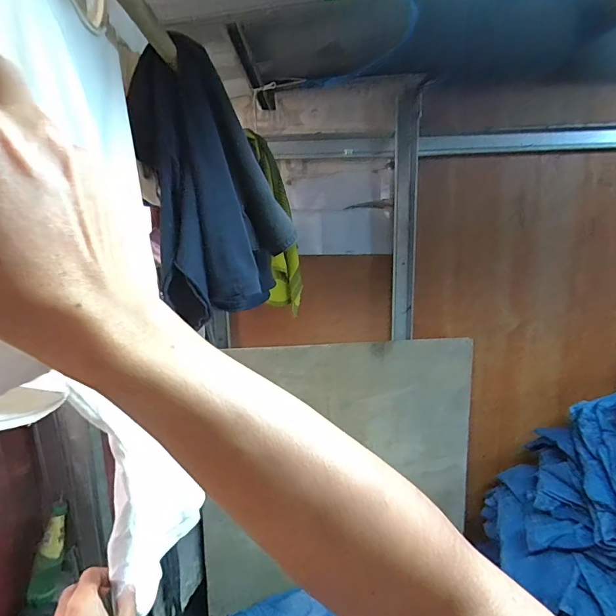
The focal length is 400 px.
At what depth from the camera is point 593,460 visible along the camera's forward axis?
116.0 cm

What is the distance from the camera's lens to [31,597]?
87.7cm

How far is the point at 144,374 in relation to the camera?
171mm

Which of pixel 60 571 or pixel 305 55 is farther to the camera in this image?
pixel 305 55

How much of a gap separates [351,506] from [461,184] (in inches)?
55.08

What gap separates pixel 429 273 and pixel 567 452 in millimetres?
753

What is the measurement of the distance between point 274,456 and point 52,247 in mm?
132

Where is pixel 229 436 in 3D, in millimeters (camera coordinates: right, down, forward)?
(-36, 59, 182)

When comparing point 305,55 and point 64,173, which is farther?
point 305,55

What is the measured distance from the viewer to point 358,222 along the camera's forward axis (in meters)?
1.408

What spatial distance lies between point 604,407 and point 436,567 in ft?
4.893

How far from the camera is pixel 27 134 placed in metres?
0.157

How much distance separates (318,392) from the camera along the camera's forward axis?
1348mm

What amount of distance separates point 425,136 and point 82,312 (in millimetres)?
1472

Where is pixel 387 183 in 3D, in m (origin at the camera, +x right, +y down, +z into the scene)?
(0.271, -0.426, 1.368)

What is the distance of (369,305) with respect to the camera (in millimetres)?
1474

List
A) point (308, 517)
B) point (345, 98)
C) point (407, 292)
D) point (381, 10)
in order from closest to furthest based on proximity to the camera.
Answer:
point (308, 517)
point (381, 10)
point (345, 98)
point (407, 292)

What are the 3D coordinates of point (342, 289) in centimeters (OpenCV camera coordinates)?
(12.6, -6.8, 146.3)

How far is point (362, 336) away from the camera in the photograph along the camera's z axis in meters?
1.502

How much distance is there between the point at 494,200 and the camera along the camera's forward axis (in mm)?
1348

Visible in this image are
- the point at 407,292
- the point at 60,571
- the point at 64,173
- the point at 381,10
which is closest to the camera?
the point at 64,173

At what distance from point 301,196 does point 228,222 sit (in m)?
0.941
